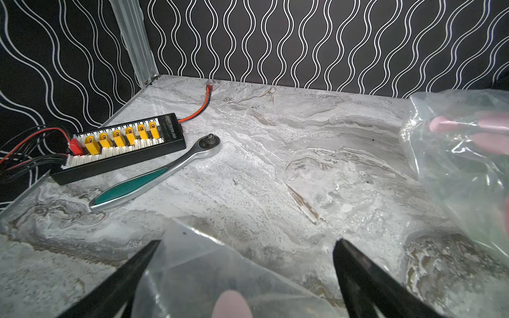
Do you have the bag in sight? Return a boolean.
True

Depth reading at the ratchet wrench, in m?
0.200

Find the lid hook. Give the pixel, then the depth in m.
No lid hook in this image

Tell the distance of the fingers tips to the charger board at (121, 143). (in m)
0.214

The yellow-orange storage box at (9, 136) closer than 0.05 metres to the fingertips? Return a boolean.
Not found

